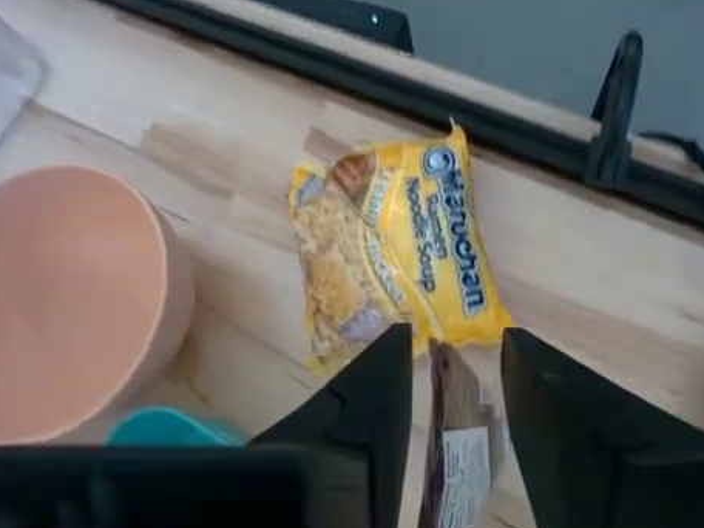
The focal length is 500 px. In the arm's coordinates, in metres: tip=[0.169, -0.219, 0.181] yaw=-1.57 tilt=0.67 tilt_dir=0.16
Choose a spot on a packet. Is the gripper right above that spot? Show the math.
Packet: pixel (454, 437)
Where the gripper would land: (469, 380)
Error right in the picture ≈ -0.006 m
Error up in the picture ≈ -0.023 m
Picture right, in the arm's axes = (cos(yaw), sin(yaw)) = (cos(-1.57), sin(-1.57)) = (0.001, -1.000)
Picture up, in the arm's axes = (-sin(yaw), cos(yaw)) = (1.000, 0.001)
Move = error right × picture right + error up × picture up = -0.006 × (0.001, -1.000) + (-0.023) × (1.000, 0.001) = (-0.023, 0.006) m
Goal = tip + move = (0.169, -0.219) + (-0.023, 0.006) = (0.146, -0.213) m
Length of the move = √((-0.023)² + 0.006²) = 0.024 m
Lined up (within 0.02 m)? 0.024 ≥ 0.02, so no
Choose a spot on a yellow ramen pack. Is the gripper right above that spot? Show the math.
Yellow ramen pack: pixel (391, 244)
Where the gripper would land: (469, 380)
Error right in the picture ≈ -0.041 m
Error up in the picture ≈ 0.076 m
Picture right, in the arm's axes = (cos(yaw), sin(yaw)) = (cos(-1.57), sin(-1.57)) = (0.001, -1.000)
Picture up, in the arm's axes = (-sin(yaw), cos(yaw)) = (1.000, 0.001)
Move = error right × picture right + error up × picture up = -0.041 × (0.001, -1.000) + 0.076 × (1.000, 0.001) = (0.076, 0.041) m
Goal = tip + move = (0.169, -0.219) + (0.076, 0.041) = (0.245, -0.178) m
Length of the move = √(0.076² + 0.041²) = 0.086 m
Lined up (within 0.02 m)? 0.086 ≥ 0.02, so no
